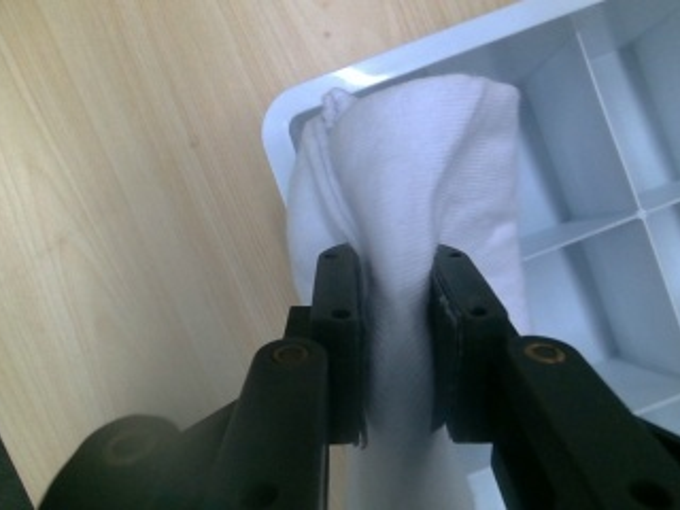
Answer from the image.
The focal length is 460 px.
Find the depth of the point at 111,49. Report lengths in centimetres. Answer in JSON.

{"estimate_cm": 22.9}

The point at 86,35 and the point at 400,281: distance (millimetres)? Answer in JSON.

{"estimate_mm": 224}

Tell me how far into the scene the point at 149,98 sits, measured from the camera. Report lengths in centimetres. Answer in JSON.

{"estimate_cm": 23.0}

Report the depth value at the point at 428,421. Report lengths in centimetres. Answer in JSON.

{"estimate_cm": 9.4}

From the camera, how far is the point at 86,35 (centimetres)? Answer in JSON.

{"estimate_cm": 22.9}

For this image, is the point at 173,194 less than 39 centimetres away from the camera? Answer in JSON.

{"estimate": true}

